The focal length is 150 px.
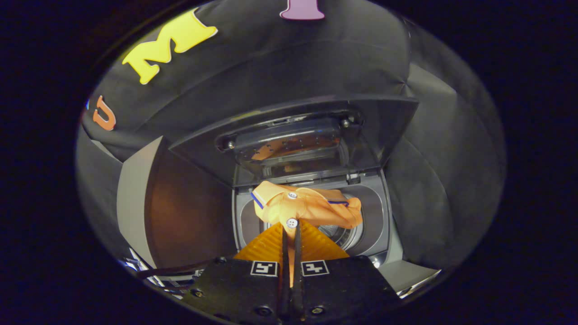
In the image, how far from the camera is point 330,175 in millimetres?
297

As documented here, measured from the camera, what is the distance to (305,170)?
11.06 inches

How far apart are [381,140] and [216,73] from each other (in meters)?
0.56

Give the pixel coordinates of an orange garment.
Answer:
(307,207)

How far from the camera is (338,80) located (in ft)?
1.67

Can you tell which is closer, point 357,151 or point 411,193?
point 357,151

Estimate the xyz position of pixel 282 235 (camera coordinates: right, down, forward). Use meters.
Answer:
(-0.008, 0.067, 0.106)

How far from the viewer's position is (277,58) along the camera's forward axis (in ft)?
1.23

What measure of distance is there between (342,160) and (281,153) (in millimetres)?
114

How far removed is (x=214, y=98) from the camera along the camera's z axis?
0.48 meters

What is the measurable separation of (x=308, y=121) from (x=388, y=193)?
9.79 inches

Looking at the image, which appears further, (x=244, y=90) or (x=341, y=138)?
(x=244, y=90)

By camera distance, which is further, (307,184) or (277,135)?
(307,184)

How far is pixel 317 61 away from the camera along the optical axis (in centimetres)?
40.8

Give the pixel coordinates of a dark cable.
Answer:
[176,271]

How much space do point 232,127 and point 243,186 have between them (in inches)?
8.66

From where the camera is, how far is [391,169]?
0.66 metres

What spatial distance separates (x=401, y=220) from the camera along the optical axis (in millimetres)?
588

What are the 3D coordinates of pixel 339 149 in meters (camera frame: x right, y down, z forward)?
(0.071, -0.027, 0.213)

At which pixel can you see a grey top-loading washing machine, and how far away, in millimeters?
[379, 212], 264 millimeters
